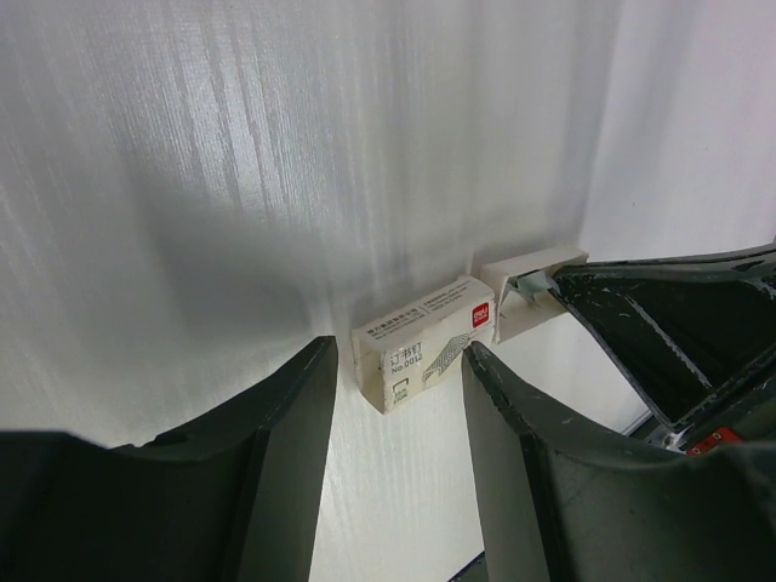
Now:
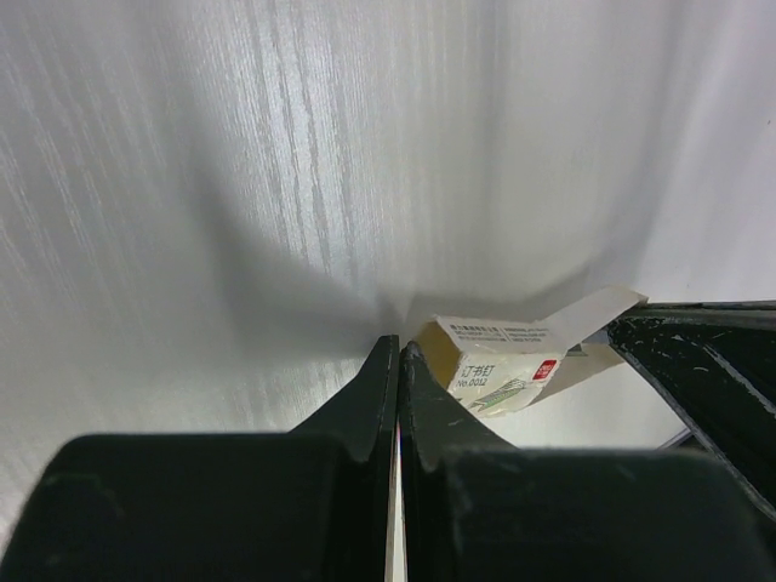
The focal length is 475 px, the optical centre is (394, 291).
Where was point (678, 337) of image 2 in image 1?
moved
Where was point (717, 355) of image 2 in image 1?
moved
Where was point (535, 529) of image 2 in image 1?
on the gripper
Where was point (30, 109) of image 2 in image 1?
out of view
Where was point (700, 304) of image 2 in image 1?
moved
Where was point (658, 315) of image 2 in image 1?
moved
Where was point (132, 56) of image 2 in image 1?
[58, 244]
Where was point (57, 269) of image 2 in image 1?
out of view
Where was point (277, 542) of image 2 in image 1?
on the gripper
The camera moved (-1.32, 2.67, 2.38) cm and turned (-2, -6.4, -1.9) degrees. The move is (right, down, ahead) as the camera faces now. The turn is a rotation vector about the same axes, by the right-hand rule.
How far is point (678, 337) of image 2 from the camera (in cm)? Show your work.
Match in image 1: it moved, so can't triangulate
Estimated depth: about 16.4 cm
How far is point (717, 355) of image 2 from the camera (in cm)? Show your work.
Match in image 1: it moved, so can't triangulate
Estimated depth: about 15.5 cm
